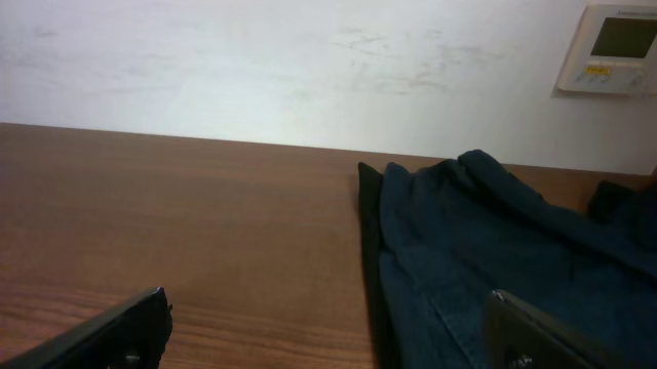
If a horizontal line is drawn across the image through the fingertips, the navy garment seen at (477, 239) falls above it.
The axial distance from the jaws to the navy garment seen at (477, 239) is 25.3 centimetres.
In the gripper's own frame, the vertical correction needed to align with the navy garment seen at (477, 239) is 14.8 centimetres down.
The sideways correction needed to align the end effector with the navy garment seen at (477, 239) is 17.5 centimetres right.
